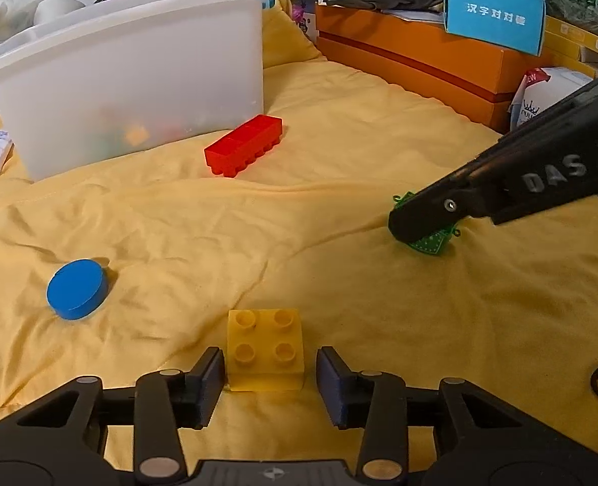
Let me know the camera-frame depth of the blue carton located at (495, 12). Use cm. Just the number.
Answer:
26.8
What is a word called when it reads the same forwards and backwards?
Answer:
It is called a palindrome.
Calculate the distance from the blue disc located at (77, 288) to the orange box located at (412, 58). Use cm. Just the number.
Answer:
39.3
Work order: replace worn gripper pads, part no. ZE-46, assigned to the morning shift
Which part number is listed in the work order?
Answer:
ZE-46
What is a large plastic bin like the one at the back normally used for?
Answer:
Storing things
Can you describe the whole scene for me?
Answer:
A few small, colourful objects are spread out on a wrinkled yellow cloth, with black gripper jaws reaching in from the bottom of the view. A translucent plastic bin and some boxes stand at the back. Another black arm or tool comes in from the right.
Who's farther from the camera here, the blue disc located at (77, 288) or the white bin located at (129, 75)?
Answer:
white bin
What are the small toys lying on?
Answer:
A yellow cloth
